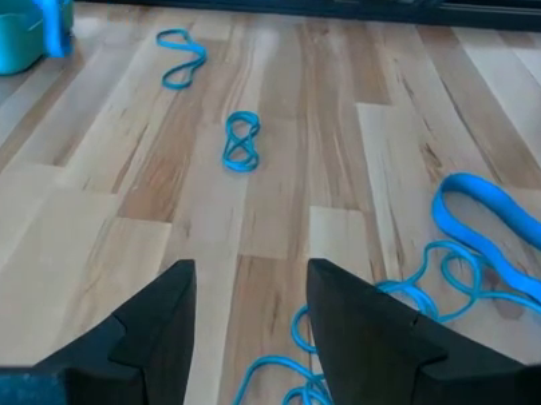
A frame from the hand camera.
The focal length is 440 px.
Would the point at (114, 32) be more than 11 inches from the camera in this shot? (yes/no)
Yes.
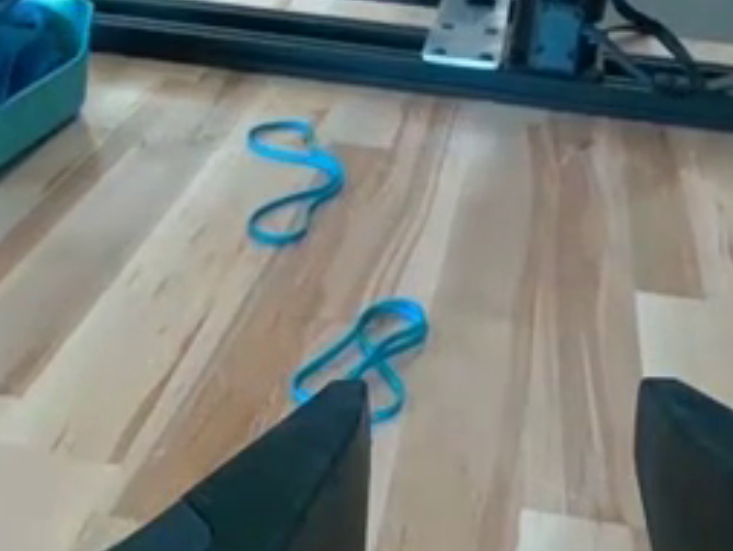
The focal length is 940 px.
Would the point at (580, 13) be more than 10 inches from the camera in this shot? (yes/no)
Yes.
